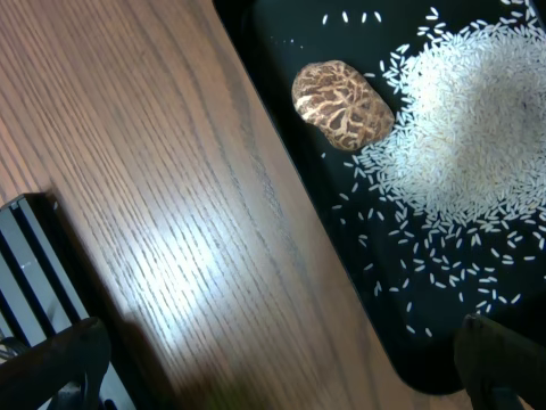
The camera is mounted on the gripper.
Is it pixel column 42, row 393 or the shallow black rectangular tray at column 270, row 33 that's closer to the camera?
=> Pixel column 42, row 393.
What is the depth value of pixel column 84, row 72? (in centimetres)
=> 25.5 centimetres.
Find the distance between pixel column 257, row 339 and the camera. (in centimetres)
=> 25.2 centimetres.
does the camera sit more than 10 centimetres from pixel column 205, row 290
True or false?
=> True.
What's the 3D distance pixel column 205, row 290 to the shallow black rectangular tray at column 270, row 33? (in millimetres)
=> 176 millimetres.
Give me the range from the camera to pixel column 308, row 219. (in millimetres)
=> 245 millimetres.
